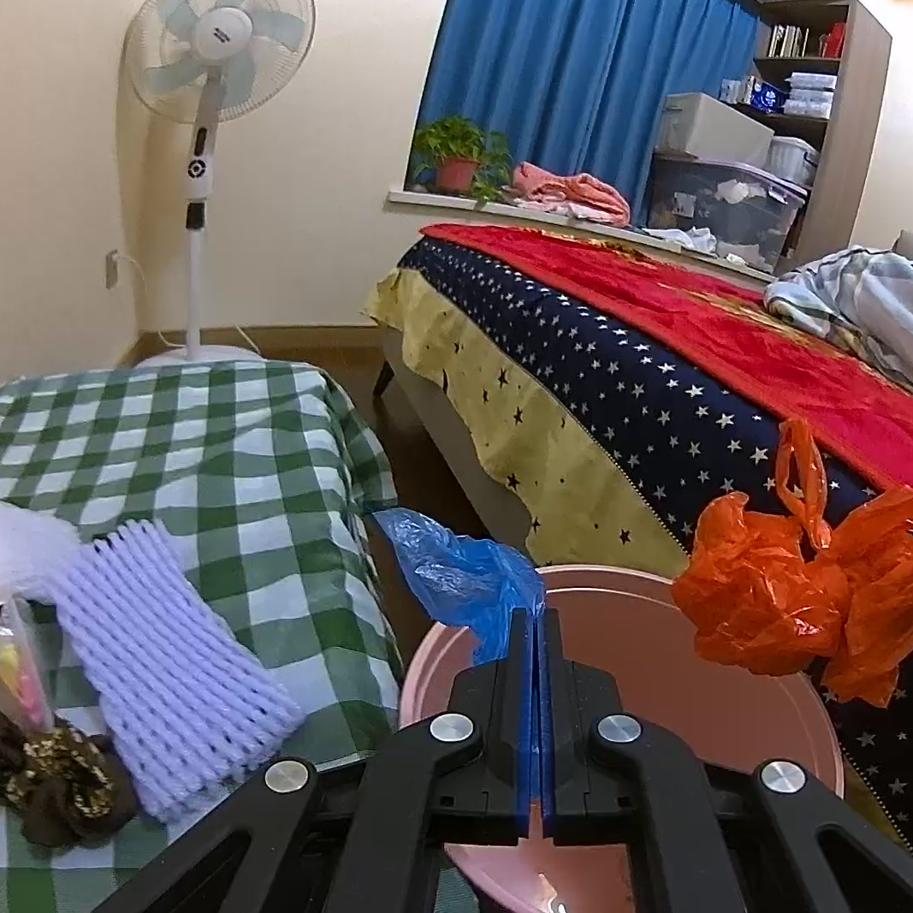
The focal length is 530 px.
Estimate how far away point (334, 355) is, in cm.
143.3
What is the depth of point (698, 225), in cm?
207.8
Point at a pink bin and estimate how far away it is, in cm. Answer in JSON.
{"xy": [623, 623], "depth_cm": 35.9}
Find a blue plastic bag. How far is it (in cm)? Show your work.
Position in the image: (466, 581)
Edges: (420, 601), (490, 540)
Size in the image = sqrt((490 - 420)^2 + (601 - 540)^2) = 93 px
Physical size: about 2.8 cm
Distance = focal length * physical size / size in the image = 530 * 2.8 / 93 = 16.0 cm
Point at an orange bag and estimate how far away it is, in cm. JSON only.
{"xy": [766, 612], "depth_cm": 15.8}
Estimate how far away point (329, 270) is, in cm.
136.0
